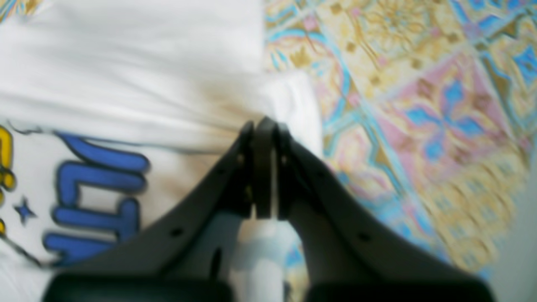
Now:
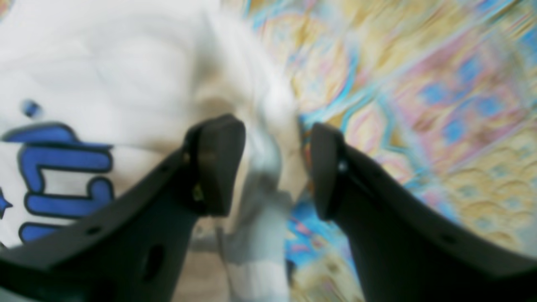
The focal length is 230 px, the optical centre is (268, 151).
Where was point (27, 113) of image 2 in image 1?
moved
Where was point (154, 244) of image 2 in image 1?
on the gripper
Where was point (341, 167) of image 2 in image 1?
on the gripper
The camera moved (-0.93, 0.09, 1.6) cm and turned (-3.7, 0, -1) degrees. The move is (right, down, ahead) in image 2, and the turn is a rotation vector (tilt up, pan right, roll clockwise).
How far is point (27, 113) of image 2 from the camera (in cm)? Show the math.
In image 1: it moved, so can't triangulate
Estimated depth ≈ 16.8 cm
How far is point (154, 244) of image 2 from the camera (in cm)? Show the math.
In image 1: it moves with the camera, so can't triangulate
Estimated depth ≈ 6.8 cm
